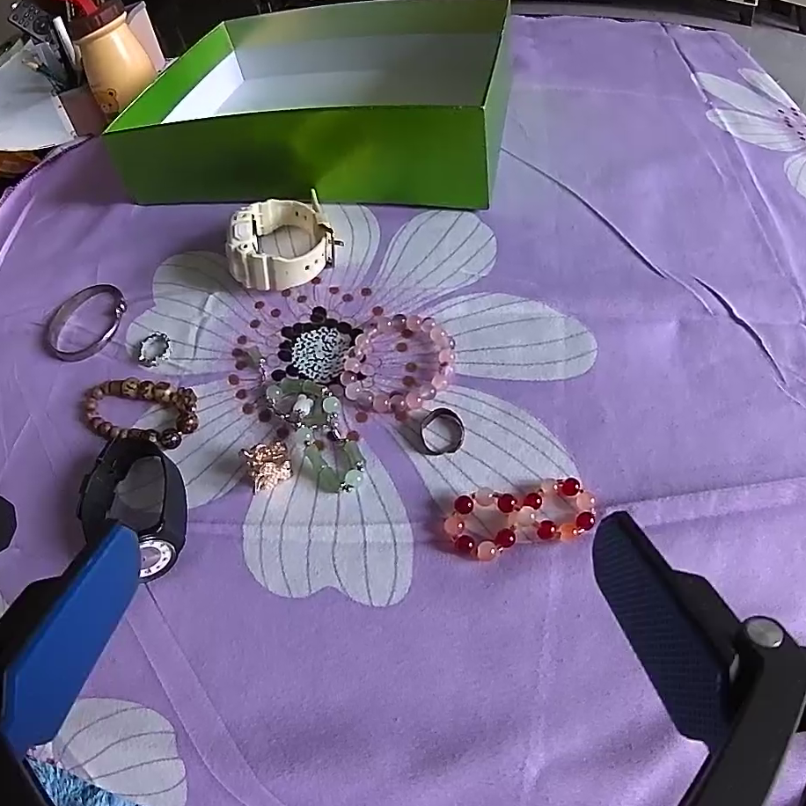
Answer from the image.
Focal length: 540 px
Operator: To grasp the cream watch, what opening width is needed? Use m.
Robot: 0.062 m.
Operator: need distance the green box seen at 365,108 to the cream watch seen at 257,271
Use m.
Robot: 0.110 m.
